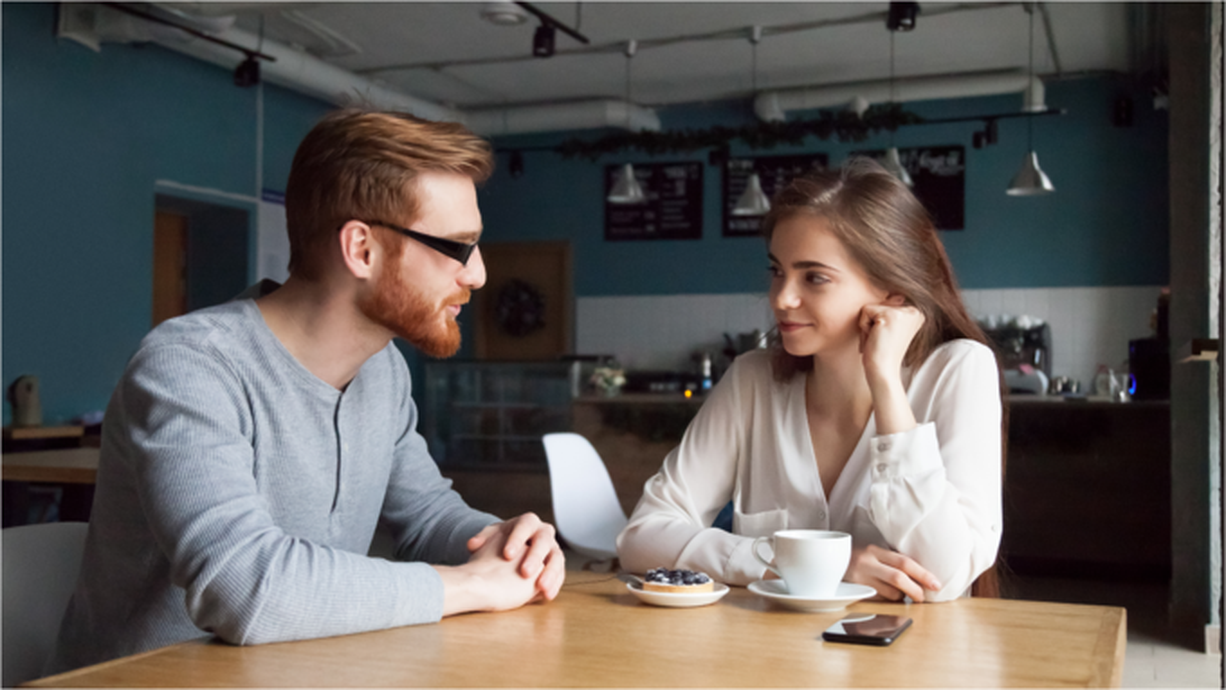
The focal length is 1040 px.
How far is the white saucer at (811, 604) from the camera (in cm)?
125.7
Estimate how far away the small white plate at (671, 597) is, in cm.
127.7
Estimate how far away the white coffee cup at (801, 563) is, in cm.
125.9
